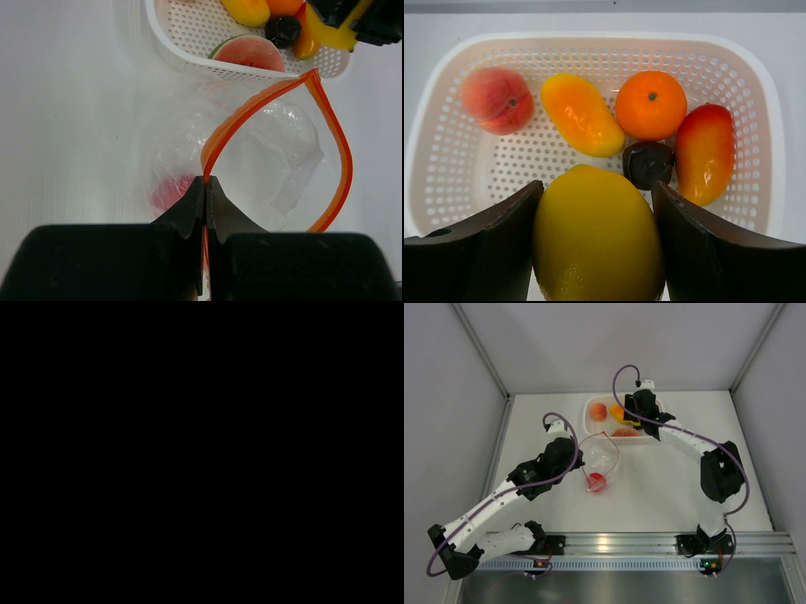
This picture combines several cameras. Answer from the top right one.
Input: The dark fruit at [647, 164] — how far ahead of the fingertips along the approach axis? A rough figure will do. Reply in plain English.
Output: The along-axis distance from the fingertips to the dark fruit at [647, 164] works out to 7 centimetres.
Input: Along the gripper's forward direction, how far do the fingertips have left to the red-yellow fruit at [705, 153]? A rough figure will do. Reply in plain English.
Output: The gripper's remaining advance to be level with the red-yellow fruit at [705, 153] is 8 centimetres.
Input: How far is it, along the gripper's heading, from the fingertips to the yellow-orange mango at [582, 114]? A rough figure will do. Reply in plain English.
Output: Only counting the approach direction, the yellow-orange mango at [582, 114] is forward of the fingertip plane by 13 centimetres.
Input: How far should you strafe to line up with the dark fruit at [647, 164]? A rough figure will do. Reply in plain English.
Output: Taken left-right from the claw, the dark fruit at [647, 164] is located 5 centimetres right.
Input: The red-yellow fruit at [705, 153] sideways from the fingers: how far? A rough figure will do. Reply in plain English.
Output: The horizontal offset in the image from the tool tip to the red-yellow fruit at [705, 153] is 10 centimetres right.
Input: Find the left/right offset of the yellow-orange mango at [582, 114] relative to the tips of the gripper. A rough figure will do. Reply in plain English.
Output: The left-right offset of the yellow-orange mango at [582, 114] with respect to the end effector is 2 centimetres left.
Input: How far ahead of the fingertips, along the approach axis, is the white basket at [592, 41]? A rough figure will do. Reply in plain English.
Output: The remaining forward travel before the fingers are even with the white basket at [592, 41] is 17 centimetres.
